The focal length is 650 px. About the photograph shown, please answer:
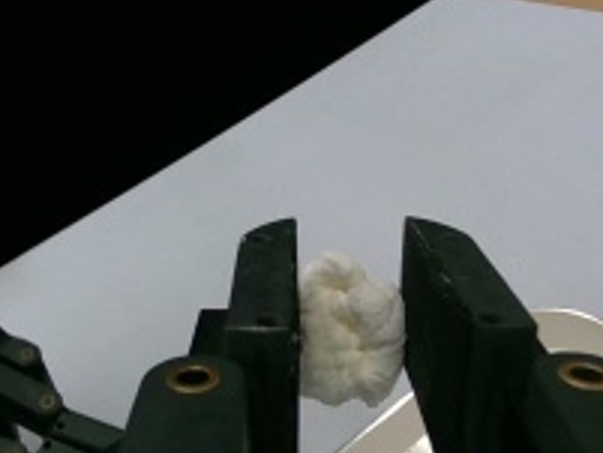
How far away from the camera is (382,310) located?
0.291 ft

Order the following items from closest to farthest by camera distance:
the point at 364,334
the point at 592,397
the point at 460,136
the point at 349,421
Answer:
the point at 592,397 → the point at 364,334 → the point at 349,421 → the point at 460,136

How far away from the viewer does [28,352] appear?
23.3cm

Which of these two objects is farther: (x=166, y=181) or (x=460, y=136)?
(x=166, y=181)

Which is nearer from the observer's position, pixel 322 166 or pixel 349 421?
pixel 349 421

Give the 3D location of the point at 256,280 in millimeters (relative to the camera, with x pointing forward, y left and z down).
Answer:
(85, 6, 7)

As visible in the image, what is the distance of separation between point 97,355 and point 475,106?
0.286m

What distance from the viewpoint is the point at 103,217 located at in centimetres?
51.0

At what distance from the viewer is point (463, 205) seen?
35.9 centimetres

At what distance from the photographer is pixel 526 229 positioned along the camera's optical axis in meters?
0.327

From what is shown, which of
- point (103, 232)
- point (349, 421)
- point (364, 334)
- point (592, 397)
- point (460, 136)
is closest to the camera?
point (592, 397)

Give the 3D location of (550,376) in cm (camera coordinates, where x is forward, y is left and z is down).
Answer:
(6.8, -2.6, 1.6)

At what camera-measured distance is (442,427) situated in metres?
0.081

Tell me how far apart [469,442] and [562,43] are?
440mm

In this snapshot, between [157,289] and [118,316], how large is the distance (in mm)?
29

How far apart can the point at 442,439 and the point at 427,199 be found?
11.91 inches

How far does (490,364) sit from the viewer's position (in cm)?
7.3

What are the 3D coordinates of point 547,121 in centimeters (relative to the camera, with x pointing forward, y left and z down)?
(39.0, -14.7, -6.3)

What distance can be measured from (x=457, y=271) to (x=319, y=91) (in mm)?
472

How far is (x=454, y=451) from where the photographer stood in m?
0.079

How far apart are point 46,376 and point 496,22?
0.435m

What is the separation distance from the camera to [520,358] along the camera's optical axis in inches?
2.85
